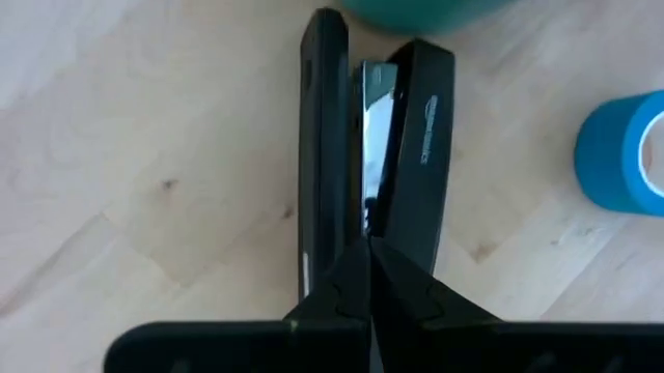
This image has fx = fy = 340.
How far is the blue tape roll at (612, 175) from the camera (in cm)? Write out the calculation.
Real size ≈ 5.6 cm
Opposite edges: (619, 99), (619, 210)
Size in the image = 210 − 99 = 111 px
Depth = focal length × real size ÷ size in the image = 340 × 5.6 ÷ 111 = 17.2 cm
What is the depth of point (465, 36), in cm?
16.0
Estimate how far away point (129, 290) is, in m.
0.14
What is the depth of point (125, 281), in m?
0.14
